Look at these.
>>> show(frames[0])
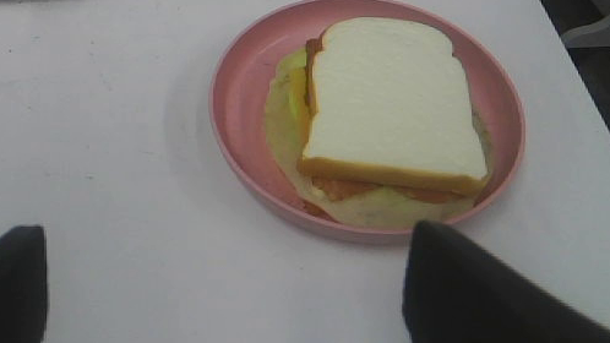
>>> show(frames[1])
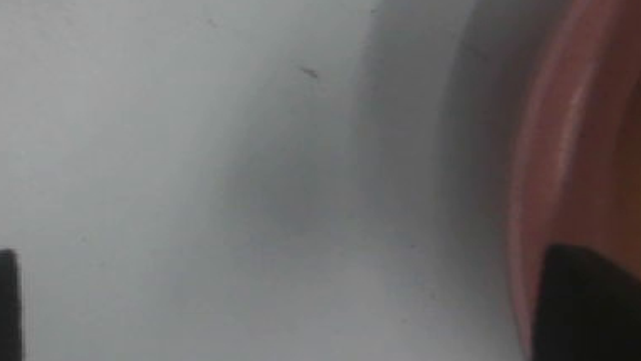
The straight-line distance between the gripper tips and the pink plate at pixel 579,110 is 126 millimeters.
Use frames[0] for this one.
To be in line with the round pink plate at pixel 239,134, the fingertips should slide 15 millimeters right.
